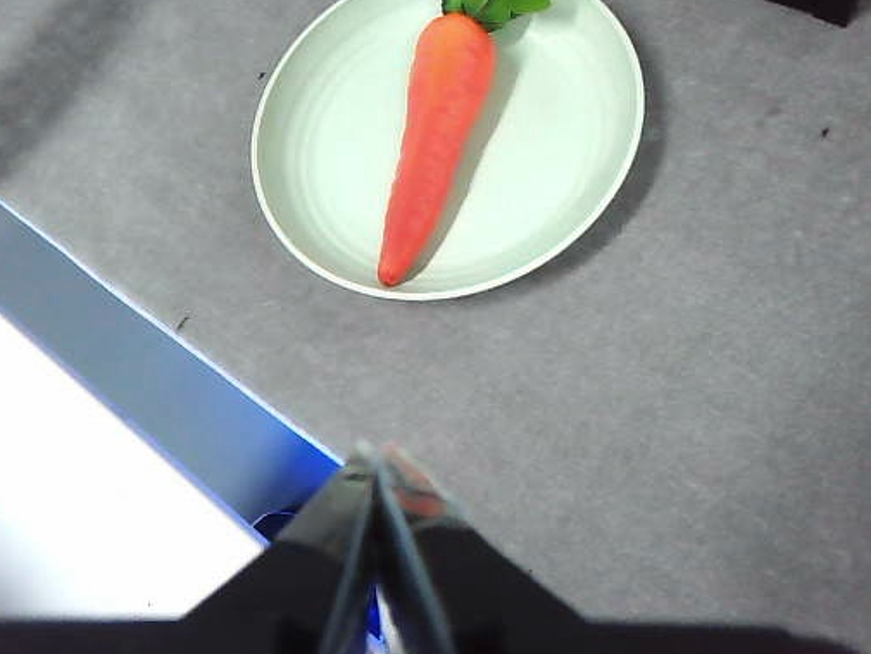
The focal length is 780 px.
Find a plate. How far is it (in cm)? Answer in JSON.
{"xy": [549, 152], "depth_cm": 40.0}
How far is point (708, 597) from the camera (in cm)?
31.3
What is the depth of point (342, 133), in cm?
43.7
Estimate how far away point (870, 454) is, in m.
0.314
